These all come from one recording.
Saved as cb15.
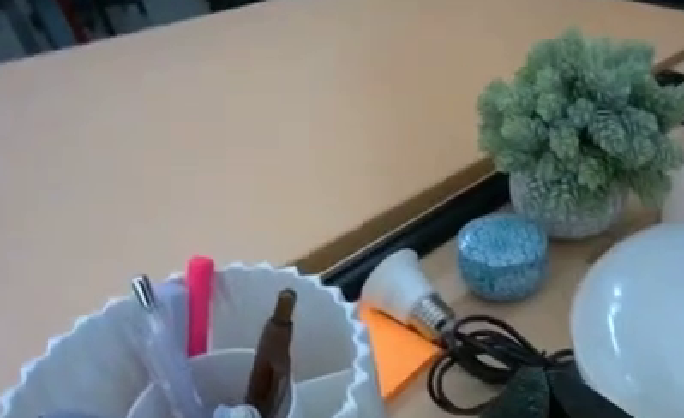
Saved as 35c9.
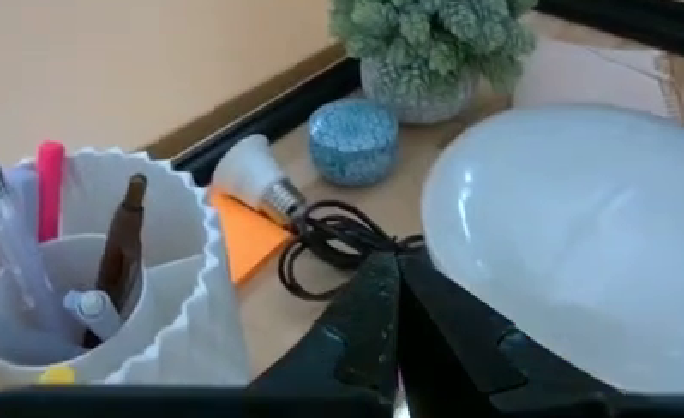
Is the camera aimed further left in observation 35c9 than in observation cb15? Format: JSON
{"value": "no"}
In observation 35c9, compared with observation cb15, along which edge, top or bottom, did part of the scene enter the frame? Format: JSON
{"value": "bottom"}
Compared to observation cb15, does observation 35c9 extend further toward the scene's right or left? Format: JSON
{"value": "right"}
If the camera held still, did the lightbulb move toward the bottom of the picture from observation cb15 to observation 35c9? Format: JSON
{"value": "no"}
